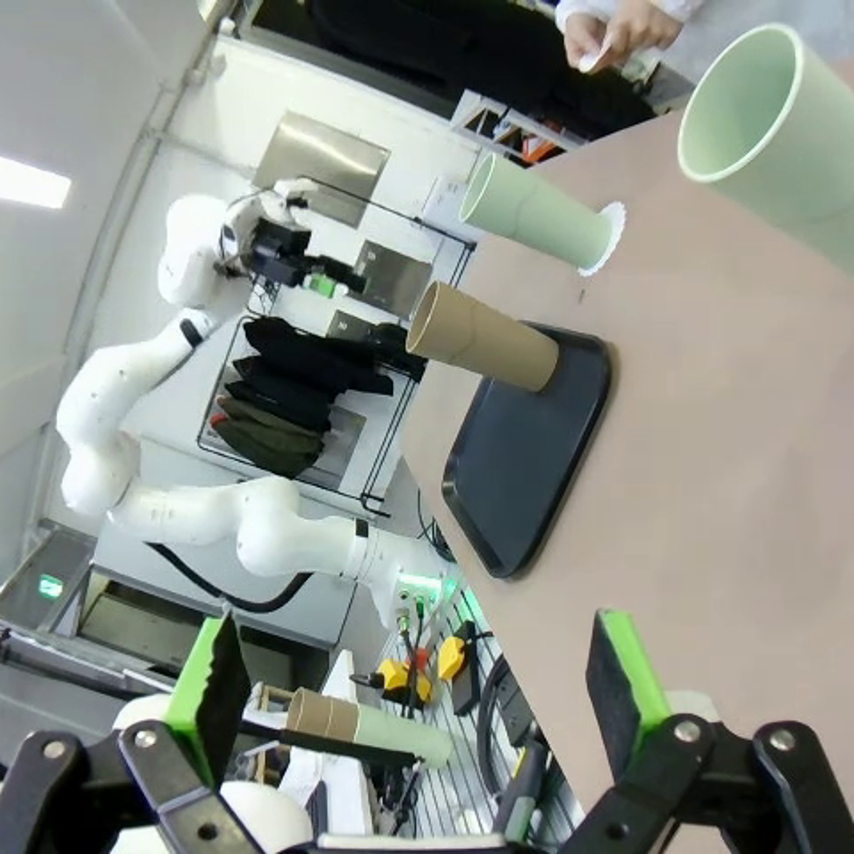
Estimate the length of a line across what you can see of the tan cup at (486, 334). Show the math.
Actual size ~ 6.9 cm
Edges: (475, 371), (494, 310)
Apparent size = sqrt((494 - 475)**2 + (371 - 310)**2) = 64 px
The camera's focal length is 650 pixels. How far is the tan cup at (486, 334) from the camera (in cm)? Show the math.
Distance = focal length * actual size / apparent size = 650 * 6.9 / 64 = 70.1 cm
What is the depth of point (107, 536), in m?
4.243
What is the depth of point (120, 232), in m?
4.005
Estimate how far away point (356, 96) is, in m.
4.126
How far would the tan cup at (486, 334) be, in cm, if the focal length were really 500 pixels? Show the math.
Distance = focal length * actual size / apparent size = 500 * 6.9 / 64 = 53.9 cm
